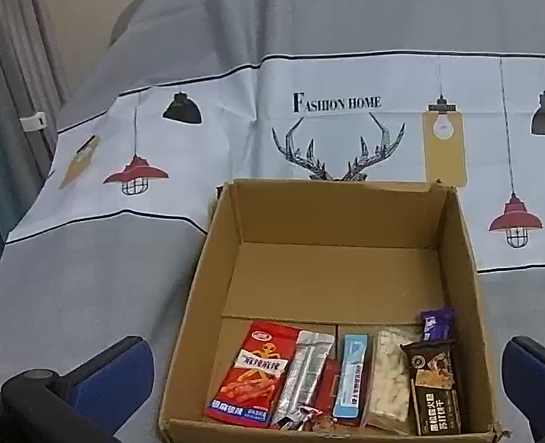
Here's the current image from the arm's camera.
> Given point 185,83 and point 379,429, return the one closer to the camera.
a. point 185,83
b. point 379,429
b
> Given point 190,211 and point 68,420, return the one closer to the camera.
a. point 190,211
b. point 68,420
b
> Distance from camera to point 489,126: does it exceed 900 mm?
a. Yes
b. No
b
